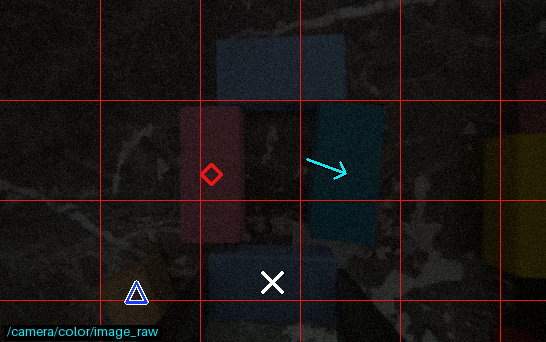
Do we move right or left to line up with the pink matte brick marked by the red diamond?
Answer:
Left.
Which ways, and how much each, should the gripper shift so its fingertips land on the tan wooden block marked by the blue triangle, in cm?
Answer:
Left by 6.6 centimeters, down by 0.2 centimeters and back by 0.5 centimeters.
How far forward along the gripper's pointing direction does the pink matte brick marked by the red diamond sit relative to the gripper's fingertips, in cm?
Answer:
Roughly 1.7 centimeters.
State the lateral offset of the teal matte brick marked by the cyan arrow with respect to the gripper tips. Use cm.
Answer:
Right by 3.4 centimeters.
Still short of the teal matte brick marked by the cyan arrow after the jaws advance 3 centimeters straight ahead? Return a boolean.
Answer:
False
